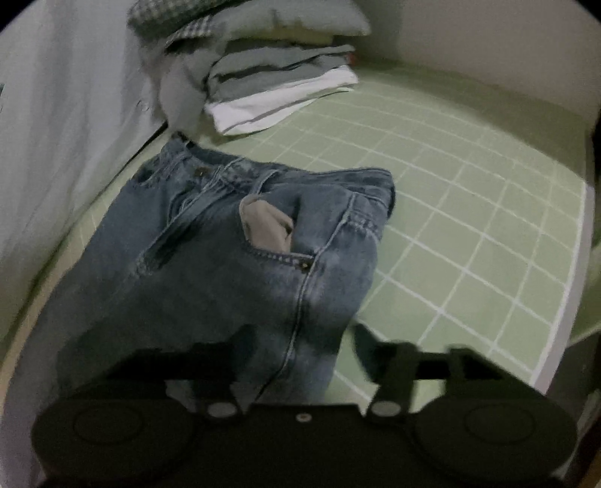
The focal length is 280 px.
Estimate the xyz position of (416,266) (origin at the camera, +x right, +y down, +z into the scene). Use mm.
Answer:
(81, 6, 197)

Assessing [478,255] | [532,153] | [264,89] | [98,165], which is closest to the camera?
[478,255]

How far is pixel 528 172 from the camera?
0.205 metres

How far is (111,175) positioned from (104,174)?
0.016 meters

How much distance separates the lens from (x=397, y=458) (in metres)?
0.040

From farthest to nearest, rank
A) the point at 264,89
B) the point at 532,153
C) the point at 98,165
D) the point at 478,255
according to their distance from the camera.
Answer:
the point at 98,165 → the point at 264,89 → the point at 532,153 → the point at 478,255

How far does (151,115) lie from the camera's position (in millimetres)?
431

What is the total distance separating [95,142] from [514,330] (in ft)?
2.059

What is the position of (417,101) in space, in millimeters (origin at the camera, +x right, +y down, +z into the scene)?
(145, -207, 304)

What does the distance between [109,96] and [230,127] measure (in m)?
0.278

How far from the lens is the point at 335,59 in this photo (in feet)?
1.051

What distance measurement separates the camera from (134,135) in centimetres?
42.6

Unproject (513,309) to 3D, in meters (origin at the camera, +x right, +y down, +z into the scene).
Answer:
(0.146, 0.036, 0.156)

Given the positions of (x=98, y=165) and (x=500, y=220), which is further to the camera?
(x=98, y=165)

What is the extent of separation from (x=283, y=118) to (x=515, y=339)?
373 mm

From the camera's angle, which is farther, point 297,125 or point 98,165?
point 98,165

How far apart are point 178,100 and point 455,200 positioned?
0.322 metres

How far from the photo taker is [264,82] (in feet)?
0.997

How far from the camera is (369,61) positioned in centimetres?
40.2

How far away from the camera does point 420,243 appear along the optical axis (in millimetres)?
205

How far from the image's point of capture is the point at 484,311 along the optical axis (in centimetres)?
16.3

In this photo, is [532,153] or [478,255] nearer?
[478,255]

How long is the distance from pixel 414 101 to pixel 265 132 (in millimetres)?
206
